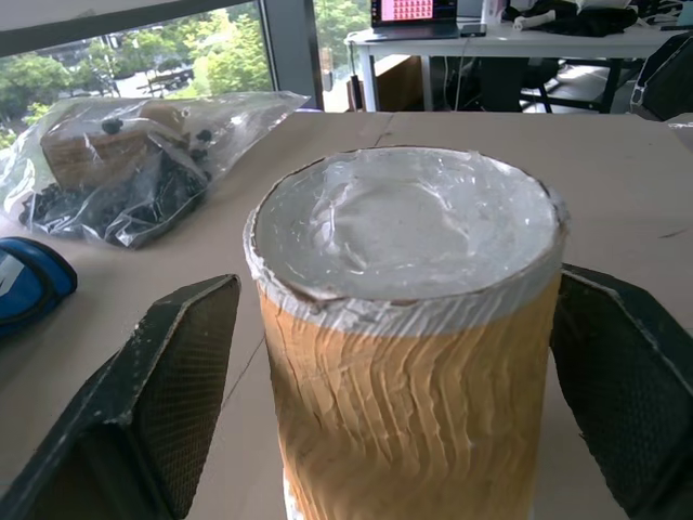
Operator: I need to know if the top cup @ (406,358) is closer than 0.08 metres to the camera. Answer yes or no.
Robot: Yes
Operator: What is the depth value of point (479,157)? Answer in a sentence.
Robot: Seen from the camera, point (479,157) lies at a depth of 0.089 metres.
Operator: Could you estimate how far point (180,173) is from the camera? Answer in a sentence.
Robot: From where the picture was taken, point (180,173) is about 0.420 metres away.
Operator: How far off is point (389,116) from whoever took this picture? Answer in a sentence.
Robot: The estimated depth of point (389,116) from the camera is 0.616 metres.
